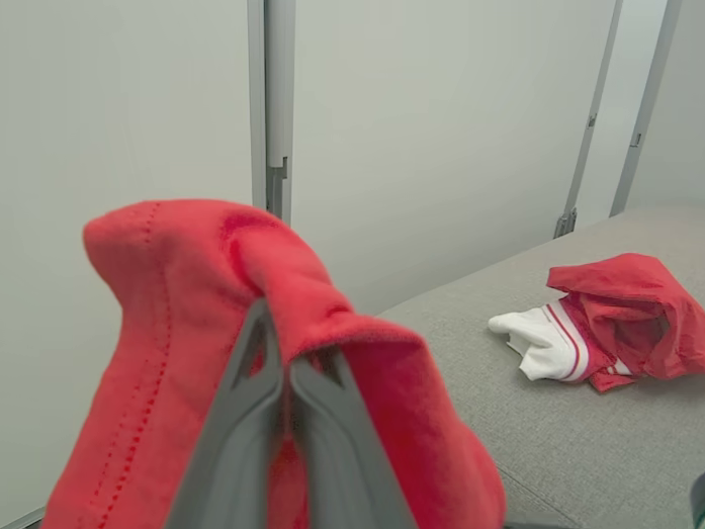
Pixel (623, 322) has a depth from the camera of 50.7 centimeters.
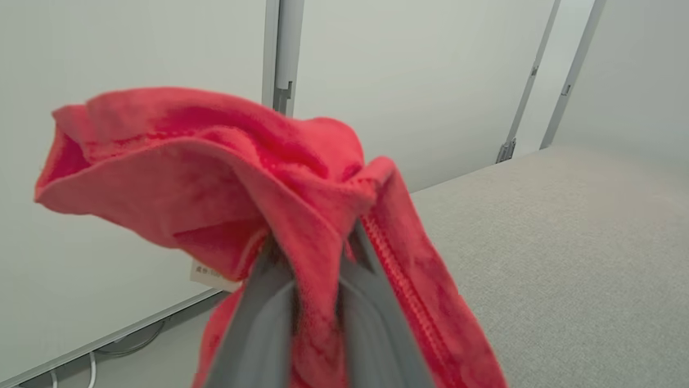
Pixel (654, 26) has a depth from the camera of 109.2 centimeters.
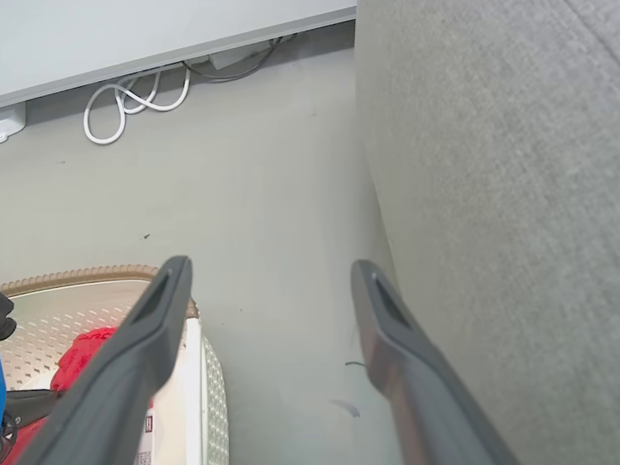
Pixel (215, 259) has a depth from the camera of 49.8 centimeters.
